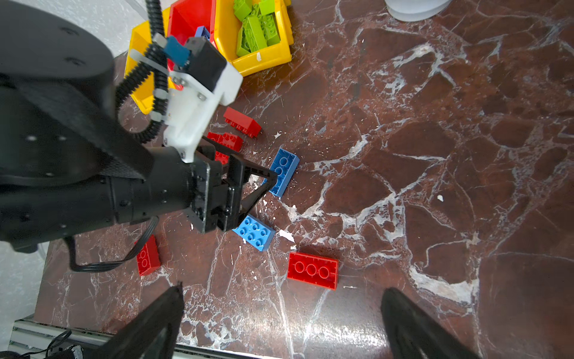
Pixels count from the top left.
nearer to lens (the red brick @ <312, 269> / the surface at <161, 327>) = The surface at <161, 327>.
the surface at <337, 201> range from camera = 29.0 cm.
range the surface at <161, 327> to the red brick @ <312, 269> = 21.4 cm.
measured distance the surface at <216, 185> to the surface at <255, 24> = 32.2 cm.
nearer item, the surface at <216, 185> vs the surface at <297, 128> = The surface at <216, 185>.
